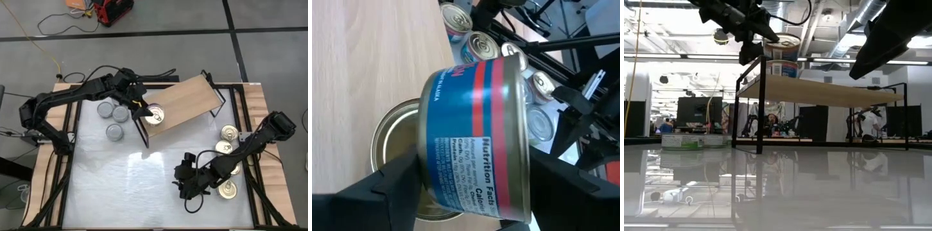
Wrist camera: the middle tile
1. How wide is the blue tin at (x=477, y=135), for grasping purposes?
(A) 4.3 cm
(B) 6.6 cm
(A)
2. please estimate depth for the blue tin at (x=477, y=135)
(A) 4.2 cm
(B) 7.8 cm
(B)
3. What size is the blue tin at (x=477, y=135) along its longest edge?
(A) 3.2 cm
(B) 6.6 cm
(B)
